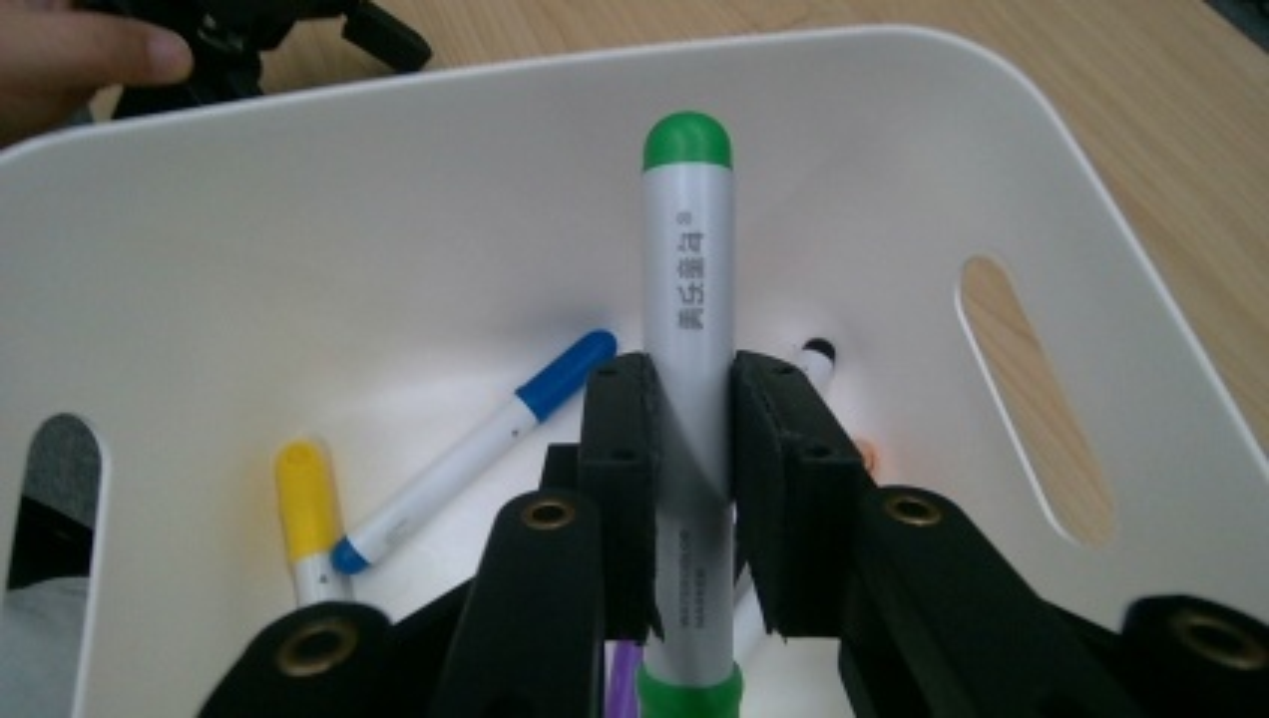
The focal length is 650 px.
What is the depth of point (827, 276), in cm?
24.5
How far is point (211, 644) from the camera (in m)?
0.20
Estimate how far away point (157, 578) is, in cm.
18.5
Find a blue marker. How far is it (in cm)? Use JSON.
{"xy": [393, 522], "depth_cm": 24.1}
